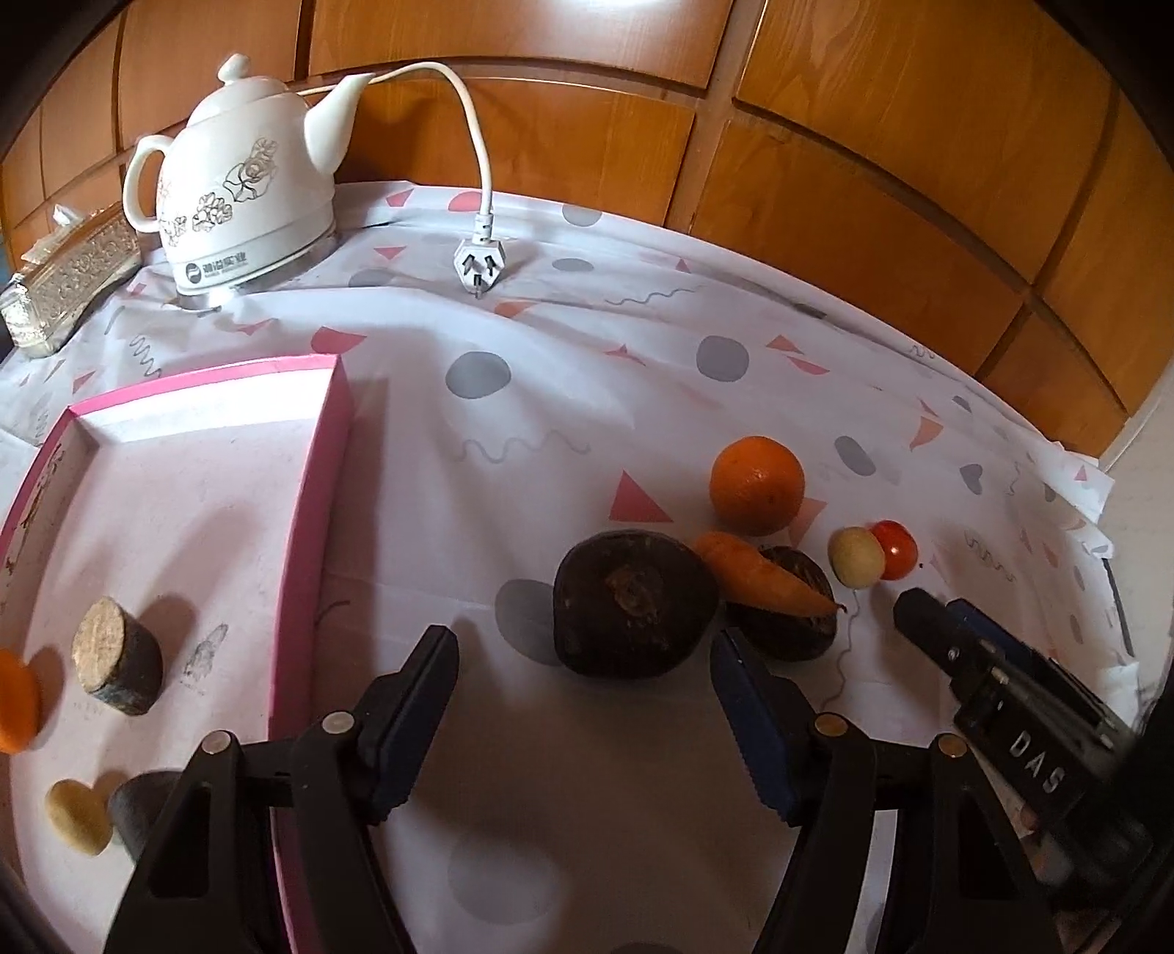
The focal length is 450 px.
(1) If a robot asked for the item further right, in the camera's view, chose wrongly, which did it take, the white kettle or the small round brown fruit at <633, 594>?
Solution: the white kettle
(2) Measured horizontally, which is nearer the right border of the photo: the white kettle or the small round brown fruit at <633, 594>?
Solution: the small round brown fruit
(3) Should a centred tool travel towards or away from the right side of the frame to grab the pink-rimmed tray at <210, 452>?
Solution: away from
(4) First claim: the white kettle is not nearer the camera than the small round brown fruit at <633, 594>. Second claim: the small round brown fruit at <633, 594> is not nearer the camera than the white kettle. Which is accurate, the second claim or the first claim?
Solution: the first claim
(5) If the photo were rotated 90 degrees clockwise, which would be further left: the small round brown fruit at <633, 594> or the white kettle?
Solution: the small round brown fruit
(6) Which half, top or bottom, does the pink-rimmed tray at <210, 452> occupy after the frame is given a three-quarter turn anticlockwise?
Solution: top
